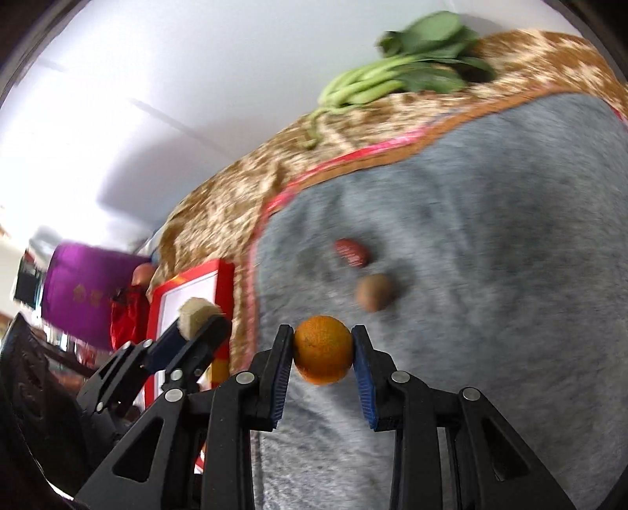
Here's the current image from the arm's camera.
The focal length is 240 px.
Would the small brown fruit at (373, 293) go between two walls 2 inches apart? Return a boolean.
True
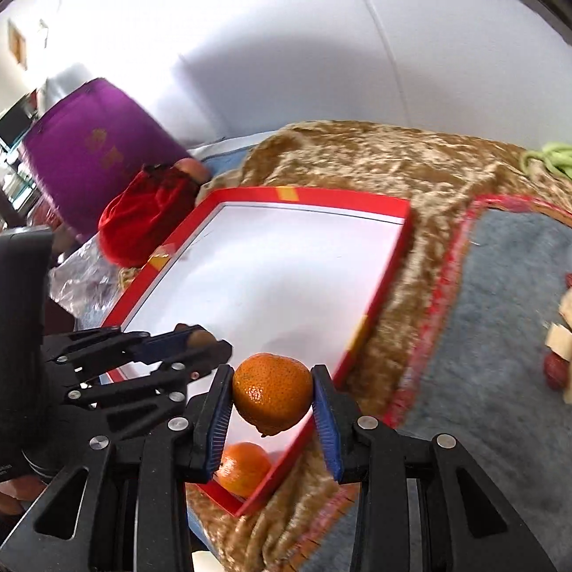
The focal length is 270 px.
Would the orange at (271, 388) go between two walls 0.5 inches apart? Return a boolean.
False
